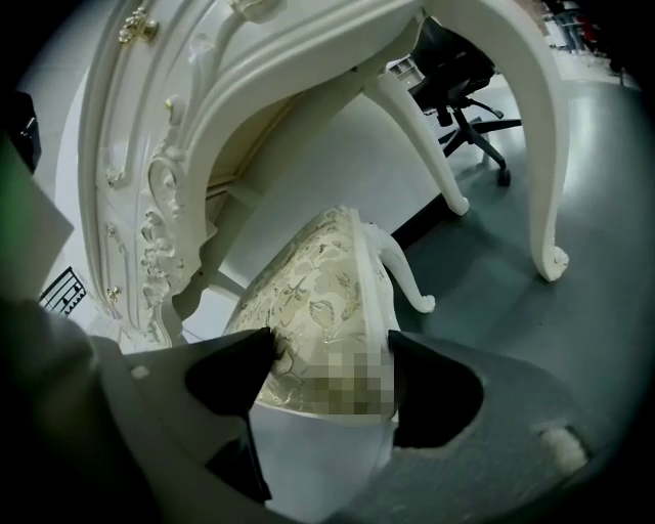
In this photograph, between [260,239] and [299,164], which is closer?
[299,164]

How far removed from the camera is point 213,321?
88.6 cm

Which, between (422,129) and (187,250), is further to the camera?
(422,129)

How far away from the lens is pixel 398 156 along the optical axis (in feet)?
1.386

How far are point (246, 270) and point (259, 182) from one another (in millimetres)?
428

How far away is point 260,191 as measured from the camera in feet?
1.259

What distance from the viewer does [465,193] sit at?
49.0cm

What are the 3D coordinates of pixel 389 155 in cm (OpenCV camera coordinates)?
(19.5, -33.1, 42.2)

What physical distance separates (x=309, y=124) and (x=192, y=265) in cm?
38.6

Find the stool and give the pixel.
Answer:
[316,296]

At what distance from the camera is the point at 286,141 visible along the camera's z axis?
12.70 inches

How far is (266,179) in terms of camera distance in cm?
36.6

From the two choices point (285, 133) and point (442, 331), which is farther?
point (442, 331)

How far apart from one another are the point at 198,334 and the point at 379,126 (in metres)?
1.799

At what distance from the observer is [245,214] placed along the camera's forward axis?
16.21 inches

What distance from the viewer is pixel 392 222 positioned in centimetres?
55.3

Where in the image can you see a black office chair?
(450,76)

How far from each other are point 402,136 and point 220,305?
1107 millimetres

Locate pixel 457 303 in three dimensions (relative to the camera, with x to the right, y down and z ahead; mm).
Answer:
(372, 128, 361)
